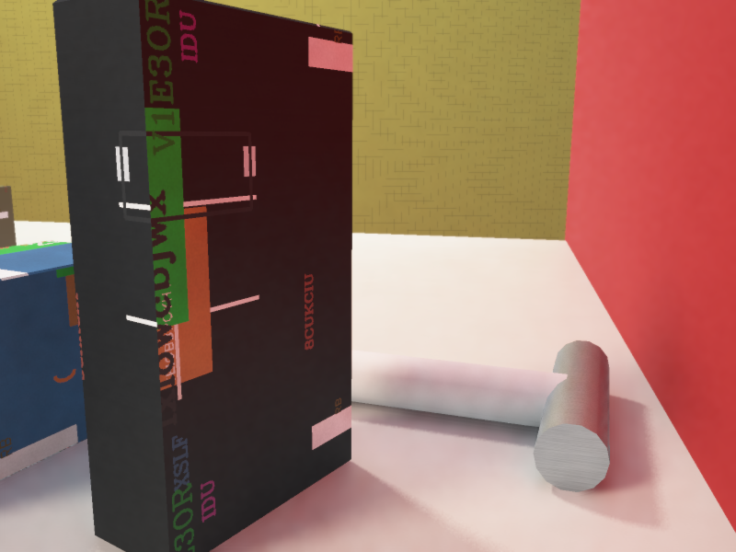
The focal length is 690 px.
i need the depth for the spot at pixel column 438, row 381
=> 31.2 centimetres
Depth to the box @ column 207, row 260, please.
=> 20.1 centimetres
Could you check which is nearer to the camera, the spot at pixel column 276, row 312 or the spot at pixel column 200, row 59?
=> the spot at pixel column 200, row 59
